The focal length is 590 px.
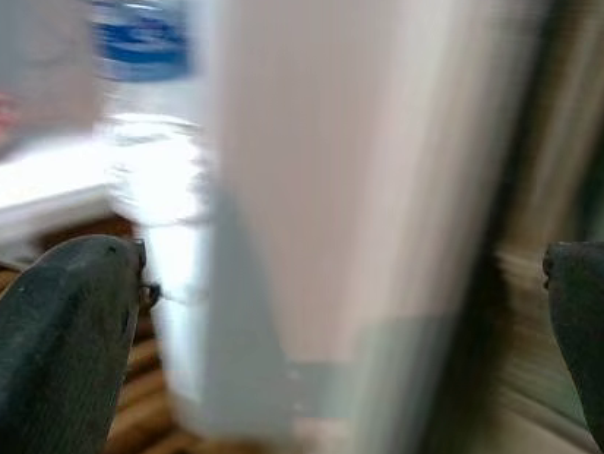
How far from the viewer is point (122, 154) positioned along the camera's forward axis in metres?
0.42

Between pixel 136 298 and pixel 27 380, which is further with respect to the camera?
pixel 136 298

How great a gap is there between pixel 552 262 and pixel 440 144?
105 millimetres

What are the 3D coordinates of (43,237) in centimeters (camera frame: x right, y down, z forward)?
(-22.3, 0.9, 51.0)

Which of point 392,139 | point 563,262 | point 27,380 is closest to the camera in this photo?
point 27,380

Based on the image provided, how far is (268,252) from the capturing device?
9.55 inches

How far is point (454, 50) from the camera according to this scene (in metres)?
0.18

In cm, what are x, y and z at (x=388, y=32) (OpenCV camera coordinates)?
(3.0, -6.7, 20.0)

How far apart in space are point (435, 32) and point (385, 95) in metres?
0.03

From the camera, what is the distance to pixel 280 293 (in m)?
0.25

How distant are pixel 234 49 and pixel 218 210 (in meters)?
0.06

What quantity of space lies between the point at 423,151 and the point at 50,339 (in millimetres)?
160

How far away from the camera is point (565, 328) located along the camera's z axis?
0.10 metres

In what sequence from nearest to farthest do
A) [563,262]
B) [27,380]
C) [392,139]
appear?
[27,380]
[563,262]
[392,139]

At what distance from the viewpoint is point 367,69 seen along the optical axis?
0.678ft

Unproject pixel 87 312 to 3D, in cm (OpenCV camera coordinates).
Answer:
(-2.7, 1.1, 7.6)

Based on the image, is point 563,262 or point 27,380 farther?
point 563,262

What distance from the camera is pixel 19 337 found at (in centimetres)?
6.5

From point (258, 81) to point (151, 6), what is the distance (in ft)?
0.63

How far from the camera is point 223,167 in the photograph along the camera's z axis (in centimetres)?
22.2

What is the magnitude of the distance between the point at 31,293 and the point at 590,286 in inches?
2.99

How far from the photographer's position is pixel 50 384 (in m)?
0.07
